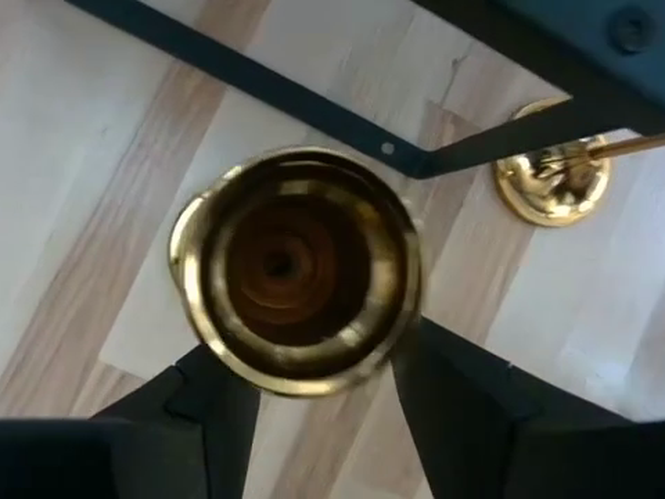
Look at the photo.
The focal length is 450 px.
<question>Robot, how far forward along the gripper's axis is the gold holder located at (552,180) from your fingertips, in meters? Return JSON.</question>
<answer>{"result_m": 0.133}</answer>
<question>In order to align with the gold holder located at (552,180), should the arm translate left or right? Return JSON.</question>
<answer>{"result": "right"}</answer>
